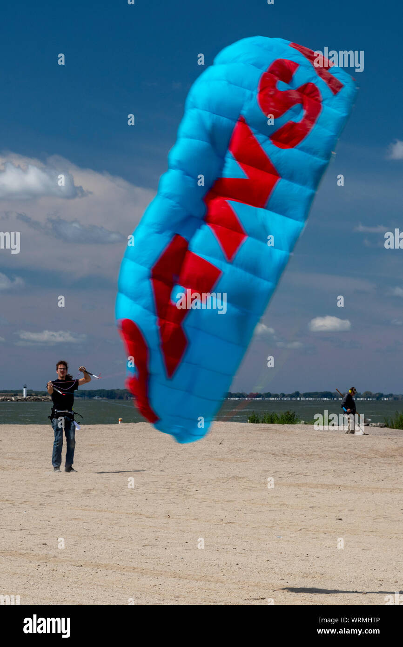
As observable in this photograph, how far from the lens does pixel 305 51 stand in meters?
6.16

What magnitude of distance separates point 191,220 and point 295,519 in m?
6.57

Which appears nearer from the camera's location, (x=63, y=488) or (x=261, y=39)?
(x=261, y=39)

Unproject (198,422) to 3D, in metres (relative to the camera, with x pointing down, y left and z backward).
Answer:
(0.81, 0.02, -5.38)

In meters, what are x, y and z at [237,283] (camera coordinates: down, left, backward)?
(-0.33, -0.29, -5.41)

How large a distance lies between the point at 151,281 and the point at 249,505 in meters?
7.30

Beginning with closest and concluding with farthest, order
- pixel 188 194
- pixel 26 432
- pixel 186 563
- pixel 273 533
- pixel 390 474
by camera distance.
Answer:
pixel 188 194
pixel 186 563
pixel 273 533
pixel 390 474
pixel 26 432

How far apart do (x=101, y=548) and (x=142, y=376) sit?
13.5 feet

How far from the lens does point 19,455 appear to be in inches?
643

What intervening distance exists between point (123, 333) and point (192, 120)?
6.72 feet

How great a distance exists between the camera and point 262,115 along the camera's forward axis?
582 cm

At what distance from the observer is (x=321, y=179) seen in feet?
18.7

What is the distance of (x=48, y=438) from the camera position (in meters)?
19.8

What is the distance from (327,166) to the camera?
18.9 feet

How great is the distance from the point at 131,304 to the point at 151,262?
37 centimetres

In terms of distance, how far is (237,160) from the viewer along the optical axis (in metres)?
5.76

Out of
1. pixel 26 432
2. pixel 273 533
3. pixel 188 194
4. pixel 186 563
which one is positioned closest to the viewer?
pixel 188 194

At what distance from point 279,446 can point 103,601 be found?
12.0 metres

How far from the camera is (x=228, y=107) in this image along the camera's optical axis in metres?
5.82

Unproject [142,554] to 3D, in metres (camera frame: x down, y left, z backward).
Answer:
(2.87, 0.74, -8.21)

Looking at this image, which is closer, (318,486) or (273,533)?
(273,533)

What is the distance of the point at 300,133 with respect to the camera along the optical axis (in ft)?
19.1

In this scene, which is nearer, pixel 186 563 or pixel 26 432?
pixel 186 563
